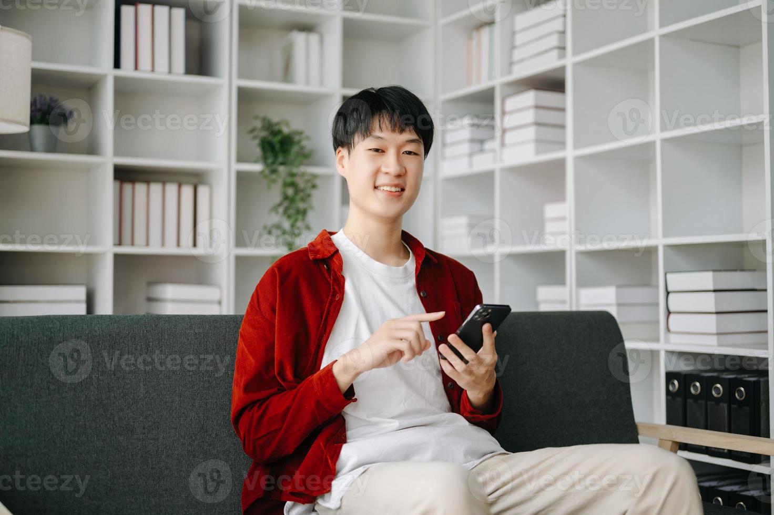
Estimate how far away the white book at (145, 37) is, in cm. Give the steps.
Edge pixels: (144, 3), (144, 71)
Real size ≈ 29.0 cm
Apparent size = 71 - 3 = 68 px
Focal length ≈ 790 px
Depth = focal length × real size / apparent size = 790 × 29.0 / 68 = 336.9 cm
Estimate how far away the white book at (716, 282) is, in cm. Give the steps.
Edge pixels: (666, 282), (766, 279)
Real size ≈ 33.5 cm
Apparent size = √((766 - 666)² + (282 - 279)²) = 100 px
Depth = focal length × real size / apparent size = 790 × 33.5 / 100 = 264.6 cm
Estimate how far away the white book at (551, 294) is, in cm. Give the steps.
Edge pixels: (536, 293), (566, 293)
Real size ≈ 13.0 cm
Apparent size = 566 - 536 = 30 px
Depth = focal length × real size / apparent size = 790 × 13.0 / 30 = 342.3 cm
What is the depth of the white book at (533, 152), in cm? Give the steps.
Edge pixels: (501, 154), (565, 146)
Real size ≈ 27.5 cm
Apparent size = √((565 - 501)² + (154 - 146)²) = 64 px
Depth = focal length × real size / apparent size = 790 × 27.5 / 64 = 339.5 cm
